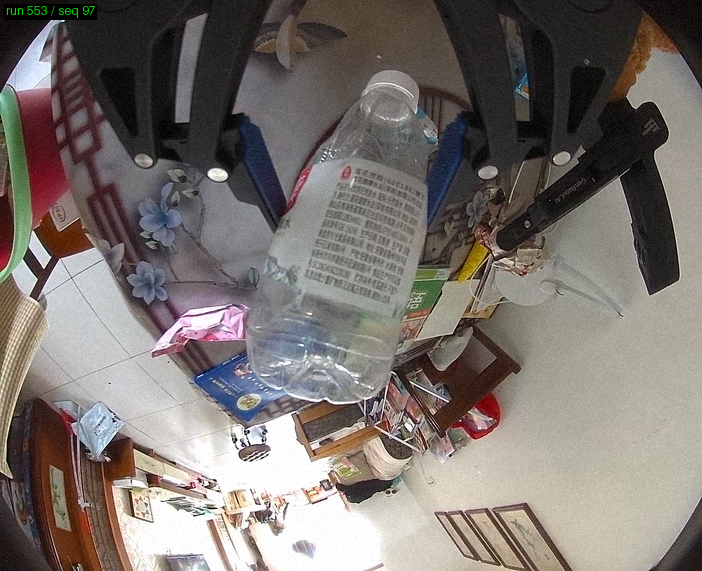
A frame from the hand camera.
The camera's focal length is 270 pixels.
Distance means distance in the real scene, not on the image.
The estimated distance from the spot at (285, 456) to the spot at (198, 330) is 336.2 cm.
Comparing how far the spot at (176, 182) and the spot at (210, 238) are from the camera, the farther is the spot at (210, 238).
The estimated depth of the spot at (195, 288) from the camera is 31.5 cm.
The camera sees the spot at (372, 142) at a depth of 9.9 cm.
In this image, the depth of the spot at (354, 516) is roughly 265.7 cm.
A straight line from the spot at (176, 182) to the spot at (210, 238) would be 8.4 cm long.
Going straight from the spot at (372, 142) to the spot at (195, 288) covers 31.2 cm.
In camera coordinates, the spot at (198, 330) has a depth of 31.1 cm.
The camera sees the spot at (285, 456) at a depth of 293.4 cm.
